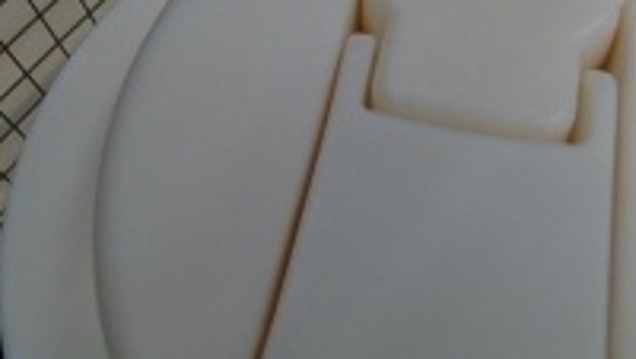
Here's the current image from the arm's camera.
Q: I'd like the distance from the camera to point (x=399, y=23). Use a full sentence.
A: Point (x=399, y=23) has a depth from the camera of 6.7 centimetres.
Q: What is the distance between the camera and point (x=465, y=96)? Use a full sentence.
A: In camera coordinates, point (x=465, y=96) has a depth of 6.2 centimetres.
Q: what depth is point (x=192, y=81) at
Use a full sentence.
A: Point (x=192, y=81) sits 6.7 centimetres from the camera.
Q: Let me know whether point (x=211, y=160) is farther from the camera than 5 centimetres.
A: Yes.
